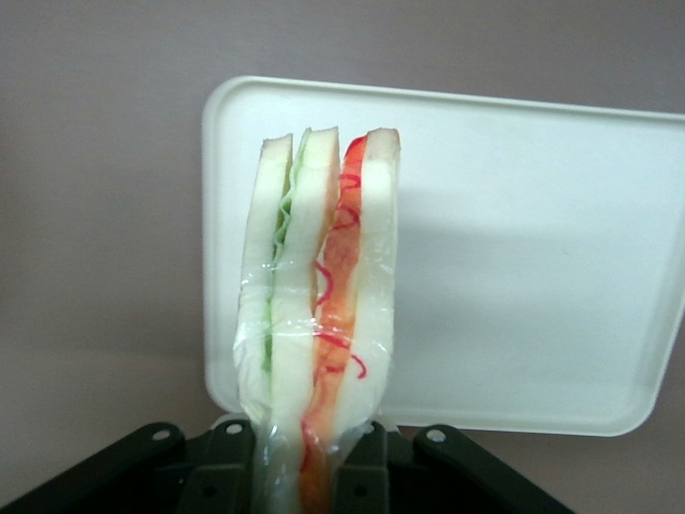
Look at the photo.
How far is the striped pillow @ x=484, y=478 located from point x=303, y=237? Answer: The camera can't see the striped pillow from here.
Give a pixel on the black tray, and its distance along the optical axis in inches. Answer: No black tray in view, so I can't say.
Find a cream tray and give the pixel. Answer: x=513, y=268
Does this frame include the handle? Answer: no
